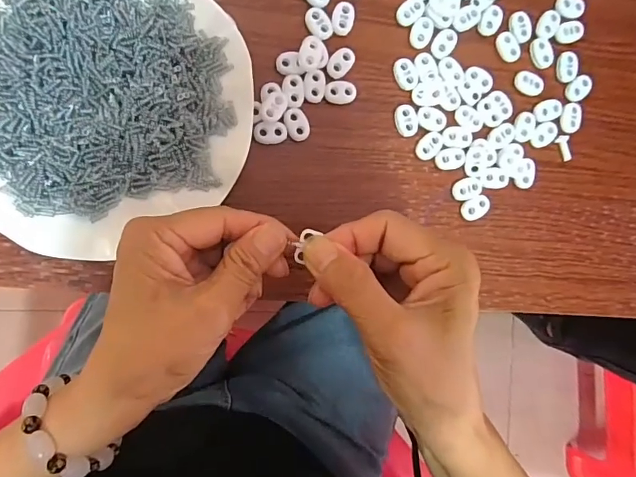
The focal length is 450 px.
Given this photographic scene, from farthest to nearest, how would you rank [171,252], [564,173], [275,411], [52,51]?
1. [275,411]
2. [564,173]
3. [52,51]
4. [171,252]

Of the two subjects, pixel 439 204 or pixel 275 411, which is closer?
pixel 439 204

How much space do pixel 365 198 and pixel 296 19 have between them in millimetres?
135

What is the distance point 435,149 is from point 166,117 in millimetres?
190

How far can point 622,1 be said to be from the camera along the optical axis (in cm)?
37.9

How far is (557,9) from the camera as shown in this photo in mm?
360

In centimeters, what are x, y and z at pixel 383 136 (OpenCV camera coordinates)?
(4.6, -7.4, 33.1)

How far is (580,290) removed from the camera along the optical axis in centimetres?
37.8

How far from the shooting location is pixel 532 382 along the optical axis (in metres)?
0.972

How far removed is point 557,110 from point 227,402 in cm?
35.7

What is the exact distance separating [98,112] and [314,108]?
0.141 meters

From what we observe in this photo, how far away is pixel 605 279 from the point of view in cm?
38.4

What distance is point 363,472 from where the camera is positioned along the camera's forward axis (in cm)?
44.6

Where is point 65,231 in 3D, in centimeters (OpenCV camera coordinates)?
(-15.5, -0.4, 26.4)

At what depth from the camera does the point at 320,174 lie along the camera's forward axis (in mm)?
323

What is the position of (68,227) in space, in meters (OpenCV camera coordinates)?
(-0.153, -0.007, 0.265)

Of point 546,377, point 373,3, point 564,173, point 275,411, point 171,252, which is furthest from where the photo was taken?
point 546,377

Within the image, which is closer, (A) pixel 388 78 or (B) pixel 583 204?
(A) pixel 388 78

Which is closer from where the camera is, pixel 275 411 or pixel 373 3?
pixel 373 3

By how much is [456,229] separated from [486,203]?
0.091 ft

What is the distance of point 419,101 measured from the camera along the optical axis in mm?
333

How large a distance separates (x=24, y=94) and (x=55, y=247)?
9.3cm

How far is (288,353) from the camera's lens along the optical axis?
1.524 feet
